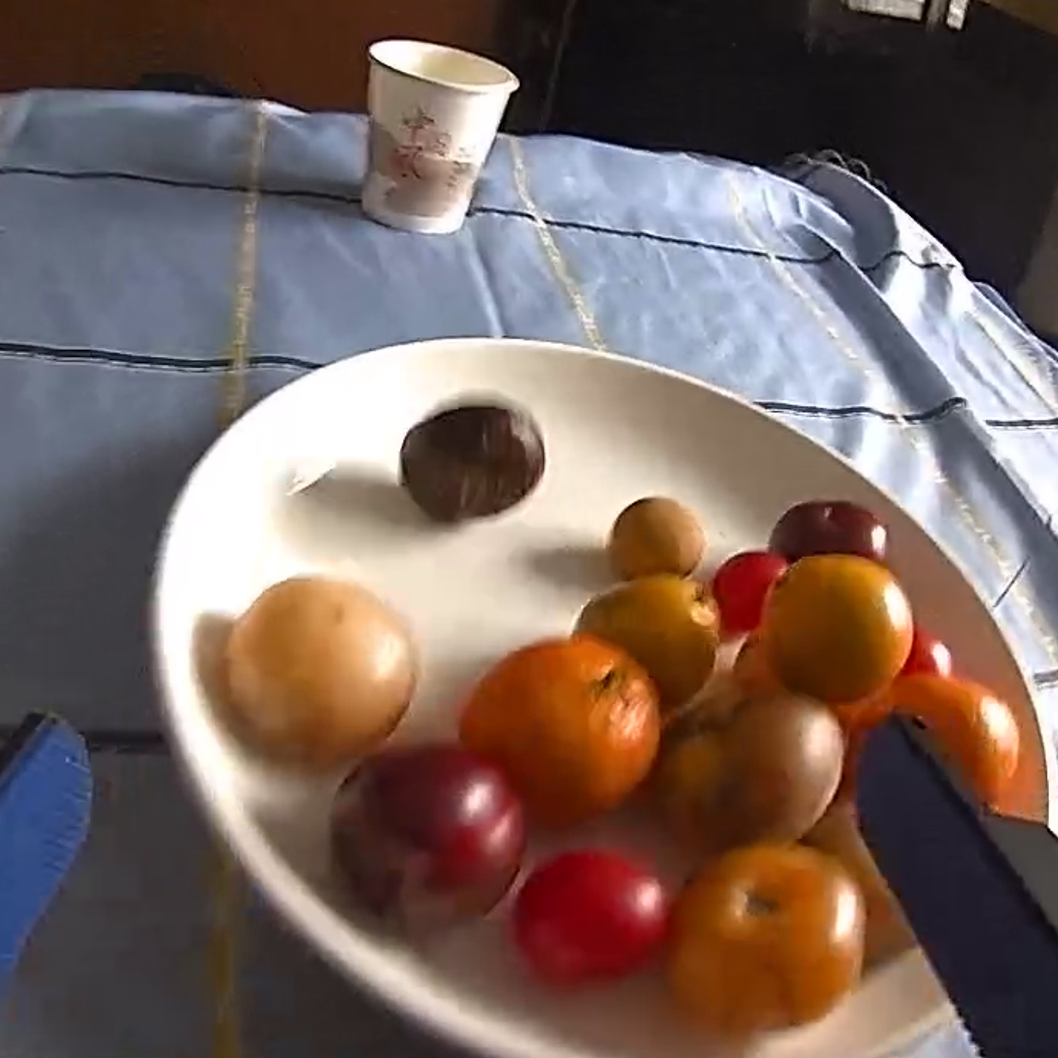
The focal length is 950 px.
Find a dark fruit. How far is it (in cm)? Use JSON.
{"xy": [469, 459], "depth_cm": 28.9}
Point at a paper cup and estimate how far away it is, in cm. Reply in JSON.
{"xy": [436, 106], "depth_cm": 42.4}
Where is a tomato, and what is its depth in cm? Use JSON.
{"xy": [589, 916], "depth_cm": 17.2}
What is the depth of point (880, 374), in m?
0.47
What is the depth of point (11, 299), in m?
0.35
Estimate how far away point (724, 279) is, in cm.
51.5
